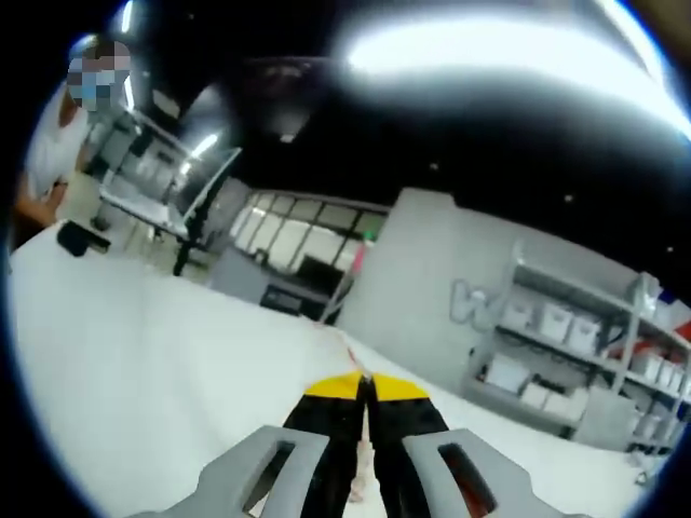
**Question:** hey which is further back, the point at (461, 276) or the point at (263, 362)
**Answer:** The point at (461, 276).

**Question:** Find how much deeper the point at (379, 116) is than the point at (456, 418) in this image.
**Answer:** 179 centimetres.

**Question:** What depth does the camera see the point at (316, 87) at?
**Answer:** 46 centimetres.

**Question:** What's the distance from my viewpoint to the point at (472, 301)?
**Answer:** 233 centimetres.

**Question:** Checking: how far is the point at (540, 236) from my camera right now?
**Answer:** 217 centimetres.

